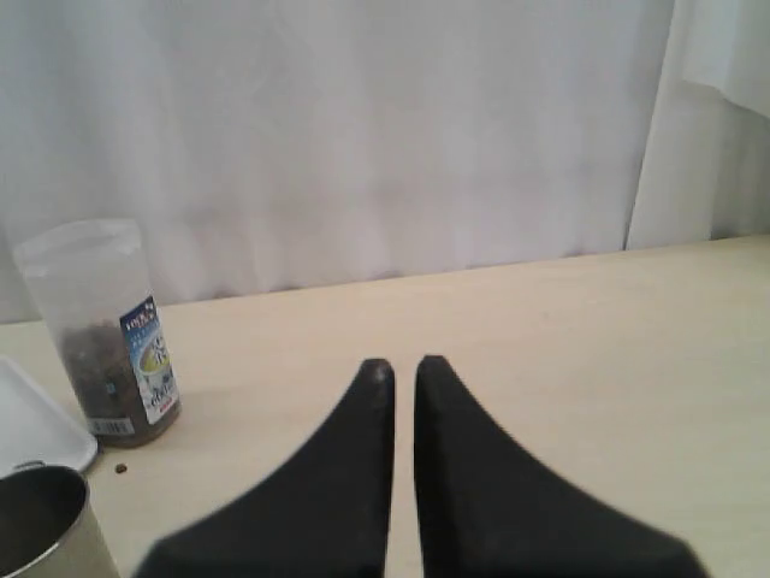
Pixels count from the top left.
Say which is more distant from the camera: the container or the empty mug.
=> container
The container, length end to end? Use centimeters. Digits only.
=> 18.1
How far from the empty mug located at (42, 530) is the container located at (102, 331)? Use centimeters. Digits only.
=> 13.7
